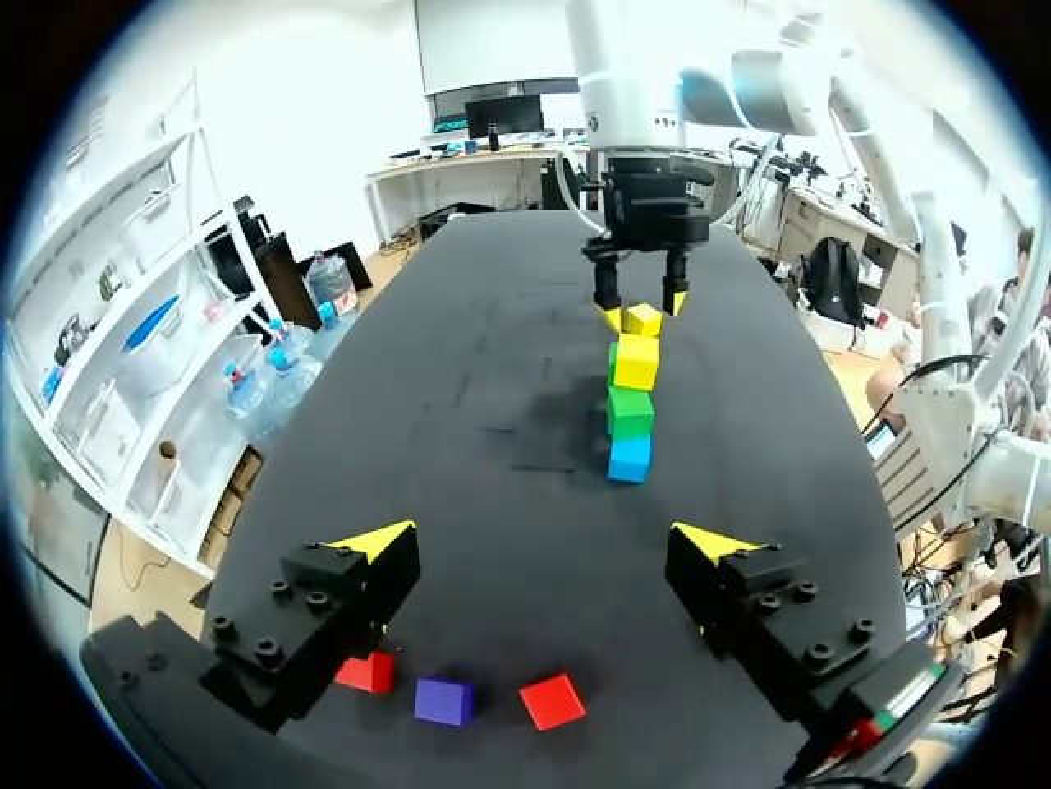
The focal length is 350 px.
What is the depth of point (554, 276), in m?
0.503
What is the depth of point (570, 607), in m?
0.209
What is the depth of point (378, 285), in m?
2.130
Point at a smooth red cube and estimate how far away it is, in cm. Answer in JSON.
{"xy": [555, 699], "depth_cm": 15.3}
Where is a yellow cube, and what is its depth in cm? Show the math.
Pixel: (636, 352)
Opposite edges: (615, 358), (658, 364)
Apparent size = sqrt((658 - 615)^2 + (364 - 358)^2) = 43 px
True size ≈ 3.1 cm
Depth = focal length * true size / apparent size = 350 * 3.1 / 43 = 25.2 cm
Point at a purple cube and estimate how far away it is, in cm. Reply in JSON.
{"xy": [444, 691], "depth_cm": 14.7}
